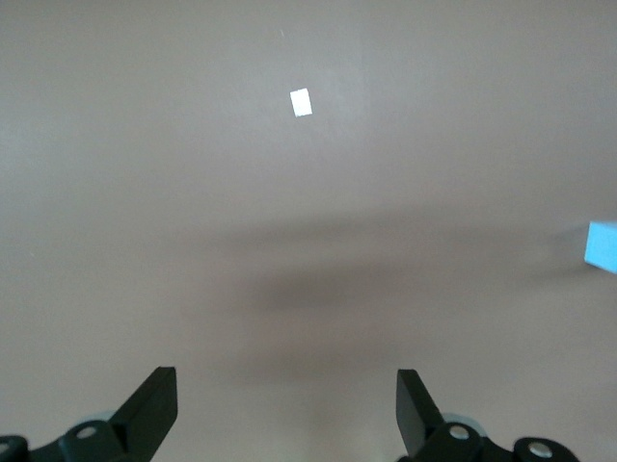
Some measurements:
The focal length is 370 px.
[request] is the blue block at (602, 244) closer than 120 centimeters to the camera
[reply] Yes
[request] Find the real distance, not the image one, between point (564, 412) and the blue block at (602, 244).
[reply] Around 0.301 meters
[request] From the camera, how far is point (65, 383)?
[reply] Around 0.632 meters
